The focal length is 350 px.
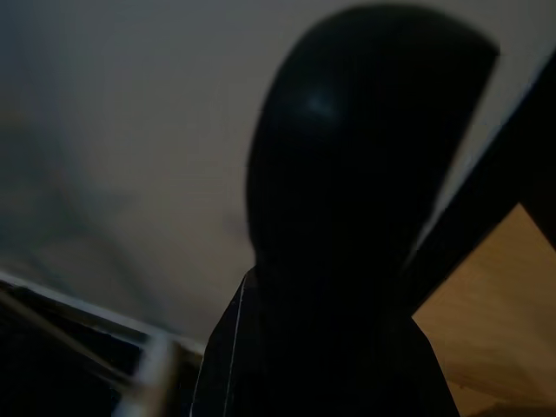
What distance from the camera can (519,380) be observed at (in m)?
0.87

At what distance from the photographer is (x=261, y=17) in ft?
0.77

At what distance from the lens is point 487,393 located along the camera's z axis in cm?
92.6

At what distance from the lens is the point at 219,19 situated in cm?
24.8

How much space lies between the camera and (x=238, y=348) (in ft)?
0.22
